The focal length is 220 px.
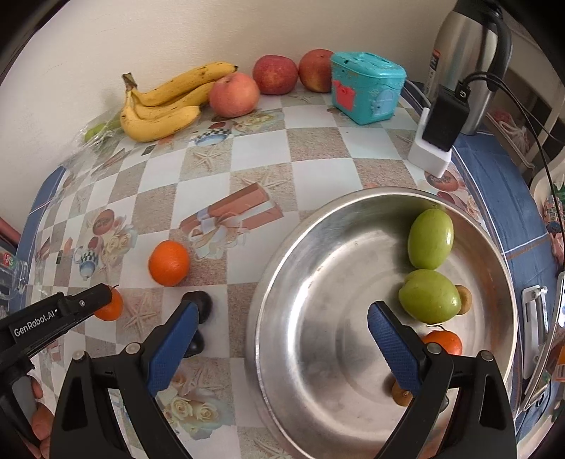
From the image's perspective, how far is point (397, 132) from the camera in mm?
230

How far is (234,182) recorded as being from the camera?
0.704ft

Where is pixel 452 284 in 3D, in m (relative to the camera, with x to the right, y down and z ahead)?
(0.123, 0.030, 0.118)

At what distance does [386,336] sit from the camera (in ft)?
0.29

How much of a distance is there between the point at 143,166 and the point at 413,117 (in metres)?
0.41

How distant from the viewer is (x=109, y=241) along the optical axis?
20.7 centimetres

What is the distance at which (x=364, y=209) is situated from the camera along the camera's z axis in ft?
0.53

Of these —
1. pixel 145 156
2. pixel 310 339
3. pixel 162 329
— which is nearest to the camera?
pixel 162 329

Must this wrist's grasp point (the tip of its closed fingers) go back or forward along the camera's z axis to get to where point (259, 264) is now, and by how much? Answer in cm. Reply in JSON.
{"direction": "forward", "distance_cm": 4.8}

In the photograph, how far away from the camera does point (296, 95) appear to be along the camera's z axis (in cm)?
28.3

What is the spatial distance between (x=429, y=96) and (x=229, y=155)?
0.34 meters

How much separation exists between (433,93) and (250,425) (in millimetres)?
490

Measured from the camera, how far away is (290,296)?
15.1 cm

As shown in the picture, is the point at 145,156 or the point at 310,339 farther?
the point at 145,156

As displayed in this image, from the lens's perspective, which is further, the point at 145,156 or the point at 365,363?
the point at 145,156

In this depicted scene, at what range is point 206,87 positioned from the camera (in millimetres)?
260

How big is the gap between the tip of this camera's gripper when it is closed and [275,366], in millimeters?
46

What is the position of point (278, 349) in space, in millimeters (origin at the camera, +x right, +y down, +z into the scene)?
(-2, 72, 135)

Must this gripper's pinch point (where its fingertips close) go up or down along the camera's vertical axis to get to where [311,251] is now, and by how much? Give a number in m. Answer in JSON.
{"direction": "up", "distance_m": 0.030}

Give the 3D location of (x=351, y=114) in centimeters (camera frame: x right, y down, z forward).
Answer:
(9.1, -16.6, 23.5)

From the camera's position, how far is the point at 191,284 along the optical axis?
176 mm

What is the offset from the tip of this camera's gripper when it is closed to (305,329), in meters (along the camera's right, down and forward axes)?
(0.016, 0.027, 0.021)

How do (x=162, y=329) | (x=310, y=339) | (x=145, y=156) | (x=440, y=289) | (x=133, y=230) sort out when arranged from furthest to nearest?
(x=145, y=156) > (x=133, y=230) > (x=310, y=339) > (x=440, y=289) > (x=162, y=329)

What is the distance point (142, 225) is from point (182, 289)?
0.10 metres

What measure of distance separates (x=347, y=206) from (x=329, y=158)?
3.39 inches

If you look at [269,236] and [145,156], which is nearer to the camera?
[269,236]

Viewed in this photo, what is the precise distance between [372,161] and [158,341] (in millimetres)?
241
